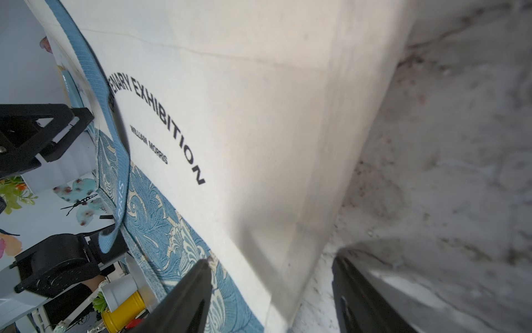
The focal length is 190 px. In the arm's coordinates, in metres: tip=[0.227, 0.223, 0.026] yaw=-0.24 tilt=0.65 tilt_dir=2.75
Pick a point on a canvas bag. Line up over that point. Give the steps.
Canvas bag: at (248, 87)
Spot straight below the gripper: (292, 242)
Error right in the picture ≈ -0.009 m
Error up in the picture ≈ 0.082 m
Picture right, in the arm's axes = (cos(yaw), sin(yaw)) = (cos(-0.24), sin(-0.24)) = (0.971, -0.238)
Picture up, in the arm's axes = (-sin(yaw), cos(yaw)) = (0.238, 0.971)
Move = error right × picture right + error up × picture up = -0.009 × (0.971, -0.238) + 0.082 × (0.238, 0.971) = (0.011, 0.082) m
Target = tip + move = (0.227, 0.223) + (0.011, 0.082) = (0.238, 0.305) m
Distance to move = √(0.011² + 0.082²) = 0.083 m
Lined up to begin with (within 0.02 m)? 0.083 ≥ 0.02, so no
